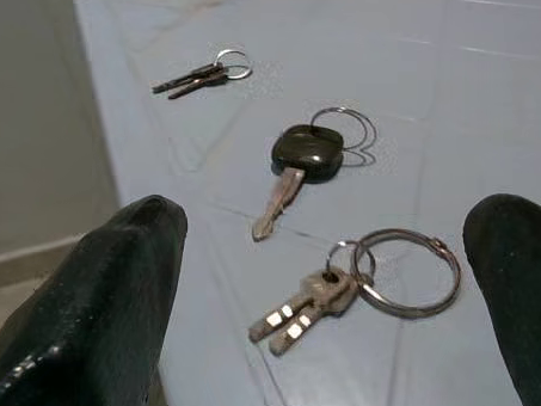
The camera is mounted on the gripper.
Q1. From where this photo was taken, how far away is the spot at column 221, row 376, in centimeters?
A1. Somewhere near 16.0 cm.

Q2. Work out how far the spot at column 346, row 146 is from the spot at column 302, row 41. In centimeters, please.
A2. I'd say 14.9 cm.

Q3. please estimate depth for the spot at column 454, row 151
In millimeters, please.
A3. 249 mm or so.

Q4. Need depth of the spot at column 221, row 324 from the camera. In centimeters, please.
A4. Depth: 17.6 cm.

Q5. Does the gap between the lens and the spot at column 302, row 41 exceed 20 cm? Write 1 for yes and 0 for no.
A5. 1

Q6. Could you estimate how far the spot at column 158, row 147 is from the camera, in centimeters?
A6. It's about 26.6 cm away.

